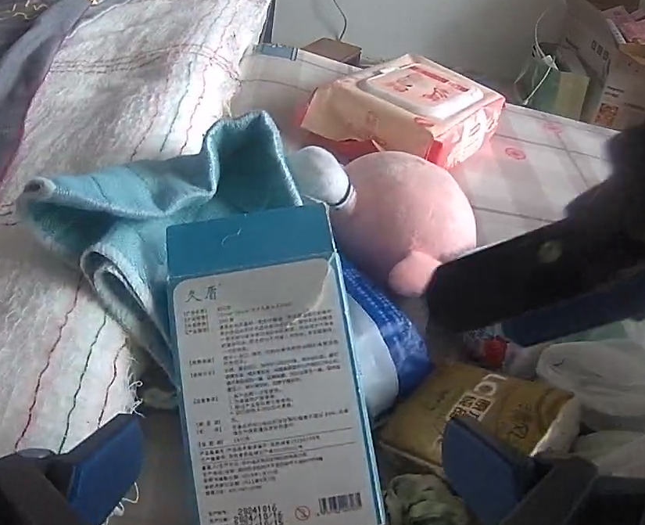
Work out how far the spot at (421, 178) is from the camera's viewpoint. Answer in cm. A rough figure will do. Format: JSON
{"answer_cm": 31}
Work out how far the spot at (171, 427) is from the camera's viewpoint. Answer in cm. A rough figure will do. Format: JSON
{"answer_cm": 24}
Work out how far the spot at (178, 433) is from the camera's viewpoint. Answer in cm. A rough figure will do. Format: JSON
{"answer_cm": 24}
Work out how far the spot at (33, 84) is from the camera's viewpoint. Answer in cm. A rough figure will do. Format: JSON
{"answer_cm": 42}
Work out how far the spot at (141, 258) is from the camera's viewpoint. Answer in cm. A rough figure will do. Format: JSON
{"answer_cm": 23}
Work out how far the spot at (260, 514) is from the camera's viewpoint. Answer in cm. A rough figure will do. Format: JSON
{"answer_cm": 20}
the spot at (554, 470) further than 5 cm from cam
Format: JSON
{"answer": true}
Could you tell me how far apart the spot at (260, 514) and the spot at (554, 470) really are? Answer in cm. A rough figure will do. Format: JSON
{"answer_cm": 13}
